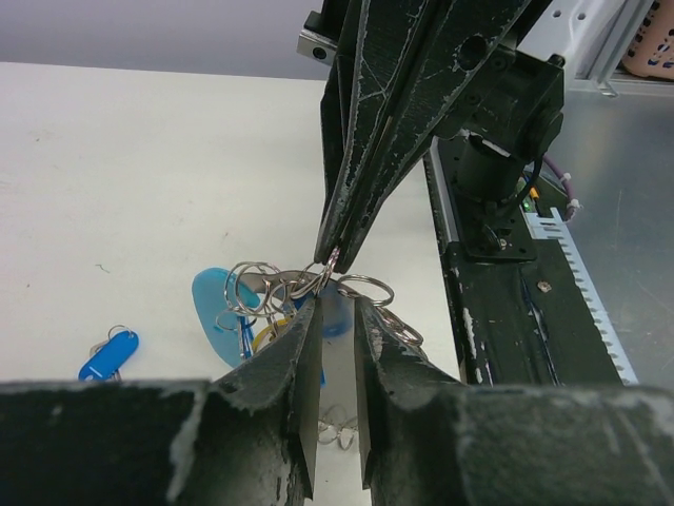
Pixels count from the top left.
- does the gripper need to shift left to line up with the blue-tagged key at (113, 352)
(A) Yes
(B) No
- A
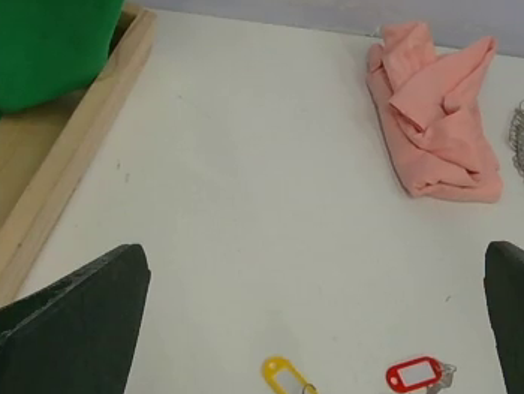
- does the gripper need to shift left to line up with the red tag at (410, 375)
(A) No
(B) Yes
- A
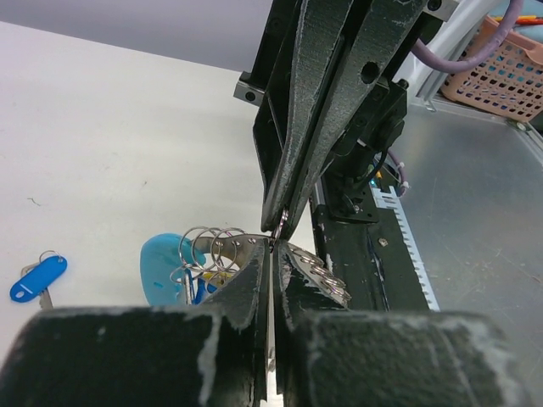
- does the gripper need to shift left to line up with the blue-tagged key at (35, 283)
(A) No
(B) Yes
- B
